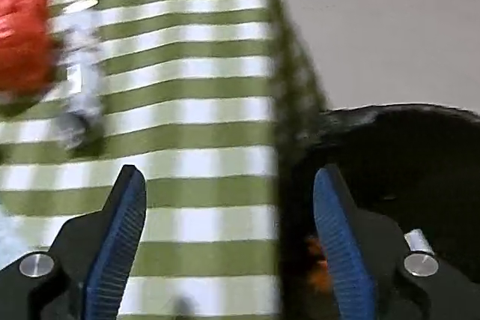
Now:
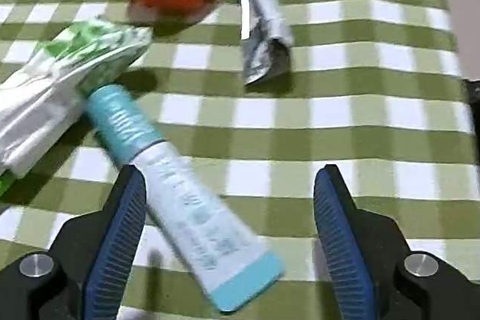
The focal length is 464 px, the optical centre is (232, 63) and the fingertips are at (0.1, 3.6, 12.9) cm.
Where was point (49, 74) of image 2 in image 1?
out of view
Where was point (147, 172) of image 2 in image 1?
out of view
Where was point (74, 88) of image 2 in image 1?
out of view
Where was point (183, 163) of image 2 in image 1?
[10, 222]
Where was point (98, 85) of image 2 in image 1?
out of view
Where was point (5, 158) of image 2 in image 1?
out of view
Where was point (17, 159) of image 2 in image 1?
out of view
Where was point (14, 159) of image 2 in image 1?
out of view
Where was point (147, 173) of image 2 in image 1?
out of view
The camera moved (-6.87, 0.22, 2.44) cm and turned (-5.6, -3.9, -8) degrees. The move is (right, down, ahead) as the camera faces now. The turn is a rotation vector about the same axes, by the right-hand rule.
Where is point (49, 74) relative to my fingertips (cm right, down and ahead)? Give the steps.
Same point in image 1: out of view, so can't triangulate
Depth ≈ 15.6 cm
Right of the camera ≈ -6.5 cm
Down from the camera ≈ 0.4 cm
From the fingertips = (right, down, depth) − fingertips = (-6.5, 0.4, 15.6) − (0.1, 3.6, 12.9) = (-6.6, -3.2, 2.7) cm
Would closing now pinch that exact spot? no
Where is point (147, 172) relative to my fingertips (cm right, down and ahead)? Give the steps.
Same point in image 1: out of view, so can't triangulate
Depth ≈ 14.3 cm
Right of the camera ≈ -2.7 cm
Down from the camera ≈ 3.5 cm
From the fingertips = (right, down, depth) − fingertips = (-2.7, 3.5, 14.3) − (0.1, 3.6, 12.9) = (-2.8, -0.1, 1.4) cm
Would closing now pinch that exact spot? maybe
